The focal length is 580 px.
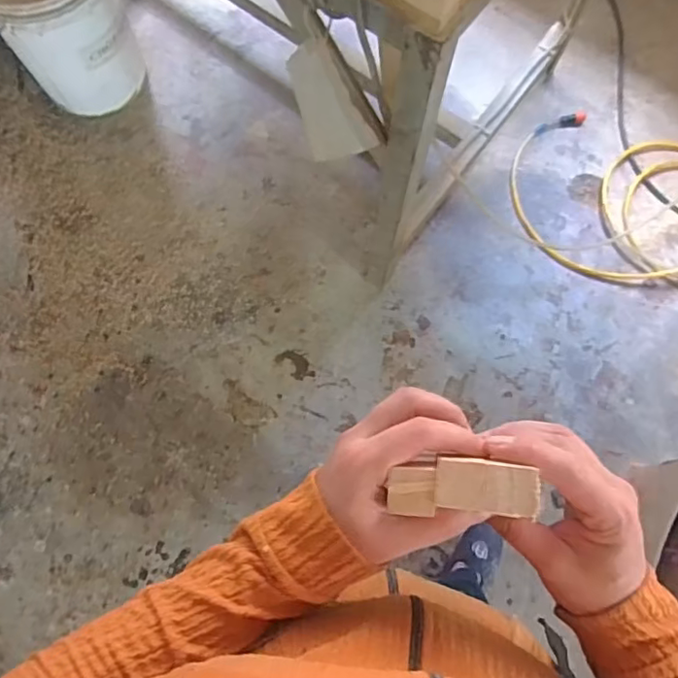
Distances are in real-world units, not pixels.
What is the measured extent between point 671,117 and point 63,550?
1.859 metres

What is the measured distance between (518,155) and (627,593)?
4.655 feet

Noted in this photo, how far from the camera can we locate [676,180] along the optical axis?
1.494m

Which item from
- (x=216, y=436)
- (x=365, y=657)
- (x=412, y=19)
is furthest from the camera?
(x=216, y=436)

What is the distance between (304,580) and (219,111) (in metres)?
1.498

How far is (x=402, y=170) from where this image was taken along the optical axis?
0.909m

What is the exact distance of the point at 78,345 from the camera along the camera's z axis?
4.548ft

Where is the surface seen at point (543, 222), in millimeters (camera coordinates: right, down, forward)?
(524, -296, 1472)

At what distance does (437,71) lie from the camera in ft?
2.324

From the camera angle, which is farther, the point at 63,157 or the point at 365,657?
the point at 63,157

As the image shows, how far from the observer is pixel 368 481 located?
1.000ft

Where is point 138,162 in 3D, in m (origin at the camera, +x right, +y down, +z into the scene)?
(-0.533, -0.469, 1.547)

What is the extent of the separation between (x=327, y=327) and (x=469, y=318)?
350 millimetres

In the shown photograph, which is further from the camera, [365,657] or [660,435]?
[660,435]

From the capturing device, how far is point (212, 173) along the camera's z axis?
1.551m

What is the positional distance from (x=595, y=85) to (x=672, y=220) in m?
0.434

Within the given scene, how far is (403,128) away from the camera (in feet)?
2.685

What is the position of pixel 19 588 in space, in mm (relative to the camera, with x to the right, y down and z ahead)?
(-672, 526, 1213)

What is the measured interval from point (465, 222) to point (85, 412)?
102.8 centimetres

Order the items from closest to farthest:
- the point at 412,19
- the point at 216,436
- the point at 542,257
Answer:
the point at 412,19, the point at 216,436, the point at 542,257

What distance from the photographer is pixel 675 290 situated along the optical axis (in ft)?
4.658

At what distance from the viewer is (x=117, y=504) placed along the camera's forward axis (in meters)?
1.275

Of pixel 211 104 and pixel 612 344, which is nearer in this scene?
pixel 612 344
